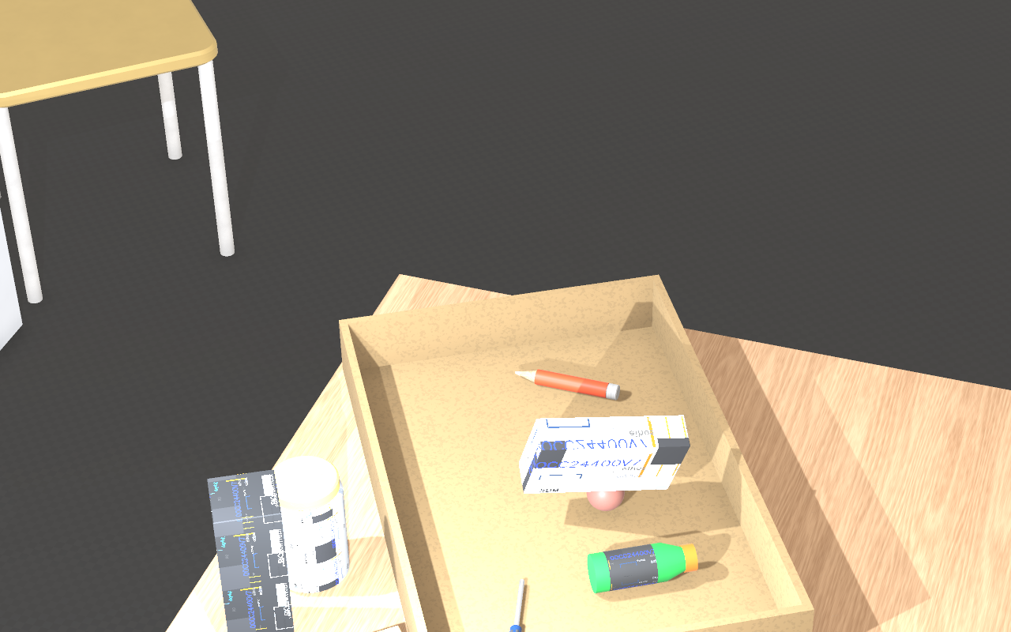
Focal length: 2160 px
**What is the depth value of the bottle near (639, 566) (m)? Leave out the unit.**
2.31

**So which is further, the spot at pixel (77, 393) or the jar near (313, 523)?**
spot at pixel (77, 393)

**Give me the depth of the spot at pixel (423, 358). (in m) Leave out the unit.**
2.67

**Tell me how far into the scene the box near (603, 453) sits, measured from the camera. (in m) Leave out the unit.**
2.33

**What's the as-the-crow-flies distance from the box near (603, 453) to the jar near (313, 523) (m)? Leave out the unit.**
0.32

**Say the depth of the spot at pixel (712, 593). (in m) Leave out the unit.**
2.33

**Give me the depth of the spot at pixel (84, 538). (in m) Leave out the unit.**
3.58

